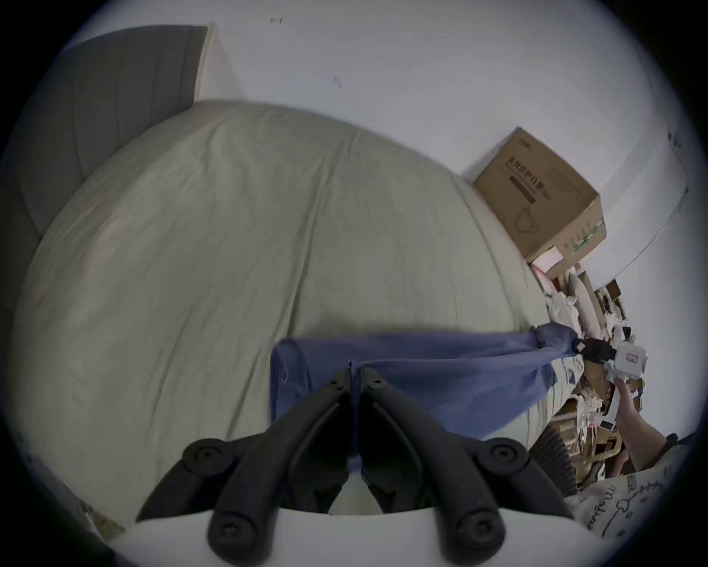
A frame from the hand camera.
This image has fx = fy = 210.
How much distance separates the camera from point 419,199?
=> 503 mm
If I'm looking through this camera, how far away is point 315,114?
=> 670 mm
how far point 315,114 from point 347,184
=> 580 mm
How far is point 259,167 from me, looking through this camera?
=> 329 mm
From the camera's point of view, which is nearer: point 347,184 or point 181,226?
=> Point 181,226
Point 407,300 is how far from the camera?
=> 290 mm
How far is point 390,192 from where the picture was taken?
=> 456 mm
